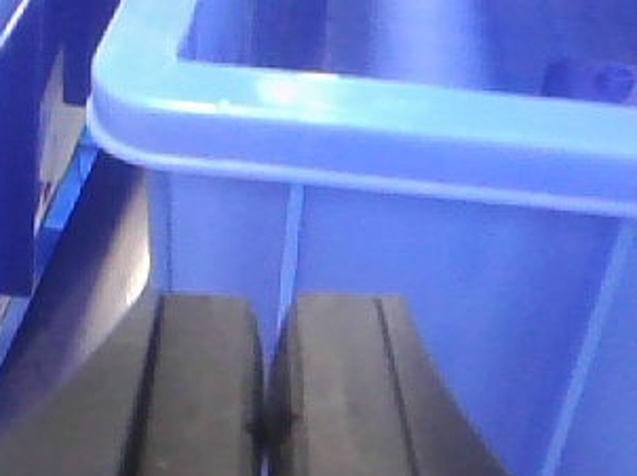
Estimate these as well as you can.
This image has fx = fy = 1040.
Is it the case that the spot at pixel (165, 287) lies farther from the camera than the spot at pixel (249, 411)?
Yes.
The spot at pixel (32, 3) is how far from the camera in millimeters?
Seen from the camera, the spot at pixel (32, 3) lies at a depth of 300 millimeters.
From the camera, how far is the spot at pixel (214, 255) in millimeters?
From the lens, the spot at pixel (214, 255) is about 239 millimeters away.
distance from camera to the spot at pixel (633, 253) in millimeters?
Measured from the camera, the spot at pixel (633, 253) is 228 millimeters away.
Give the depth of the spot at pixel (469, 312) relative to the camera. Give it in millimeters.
The spot at pixel (469, 312) sits 245 millimeters from the camera.
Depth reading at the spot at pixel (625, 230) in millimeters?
As far as I can tell, the spot at pixel (625, 230) is 224 millimeters from the camera.
